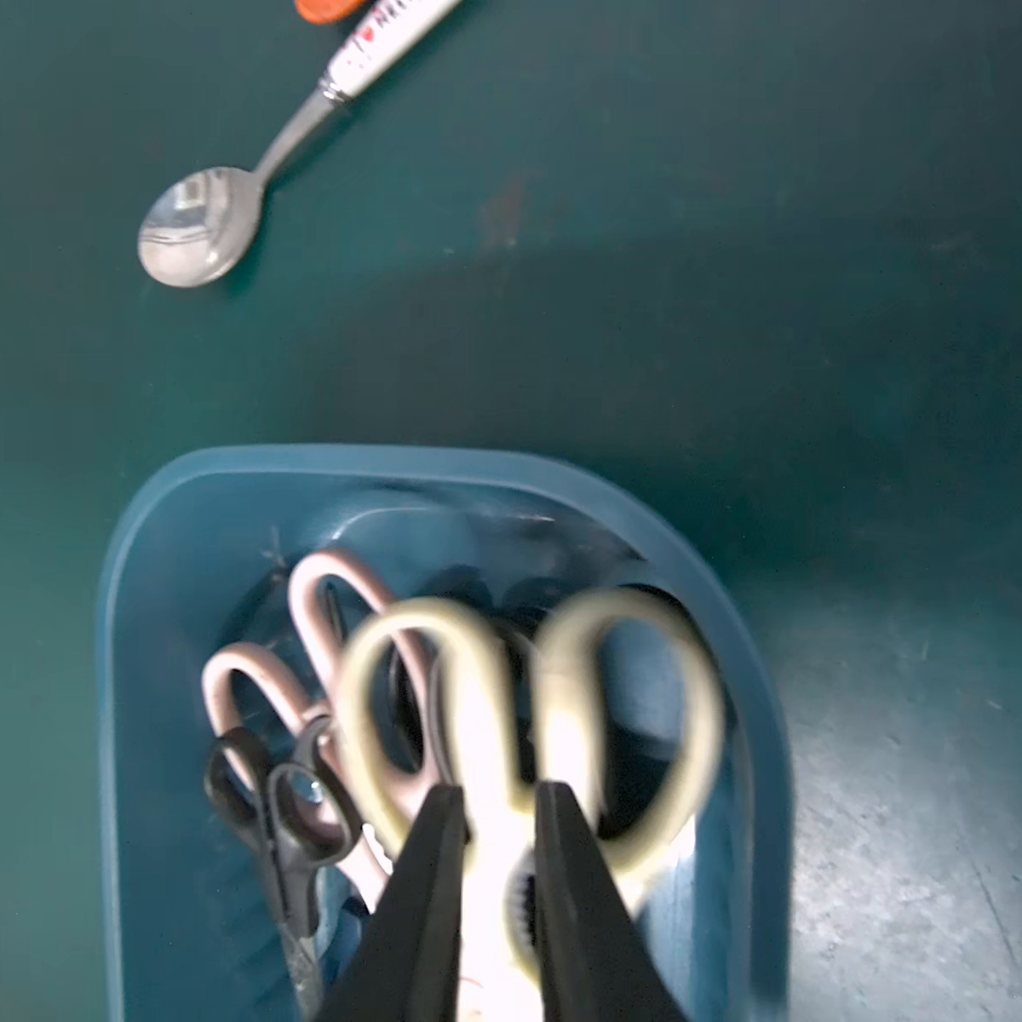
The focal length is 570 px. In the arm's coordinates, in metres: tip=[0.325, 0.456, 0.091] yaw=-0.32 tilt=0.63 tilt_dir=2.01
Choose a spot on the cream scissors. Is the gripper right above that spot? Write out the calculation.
Cream scissors: pixel (475, 698)
Where the gripper would land: (546, 746)
Gap right in the image ~ -0.015 m
Gap up in the image ~ 0.009 m
Image right, in the arm's axes = (cos(yaw), sin(yaw)) = (cos(-0.32), sin(-0.32)) = (0.949, -0.315)
Image up, in the arm's axes = (-sin(yaw), cos(yaw)) = (0.315, 0.949)
Move = gap right * image right + gap up * image up = -0.015 * (0.949, -0.315) + 0.009 * (0.315, 0.949) = (-0.011, 0.013) m
New position = tip + move = (0.325, 0.456) + (-0.011, 0.013) = (0.314, 0.469) m
Distance to move = sqrt((-0.011)**2 + 0.013**2) = 0.017 m
Lined up (within 0.02 m)? 0.017 < 0.02, so yes
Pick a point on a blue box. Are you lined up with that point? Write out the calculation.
Blue box: pixel (130, 639)
Where the gripper would land: (546, 746)
Gap right in the image ~ -0.104 m
Gap up in the image ~ 0.016 m
Image right, in the arm's axes = (cos(yaw), sin(yaw)) = (cos(-0.32), sin(-0.32)) = (0.949, -0.315)
Image up, in the arm's axes = (-sin(yaw), cos(yaw)) = (0.315, 0.949)
Move = gap right * image right + gap up * image up = -0.104 * (0.949, -0.315) + 0.016 * (0.315, 0.949) = (-0.094, 0.048) m
New position = tip + move = (0.325, 0.456) + (-0.094, 0.048) = (0.231, 0.504) m
Distance to move = sqrt((-0.094)**2 + 0.048**2) = 0.106 m
Lined up (within 0.02 m)? 0.106 >= 0.02, so no
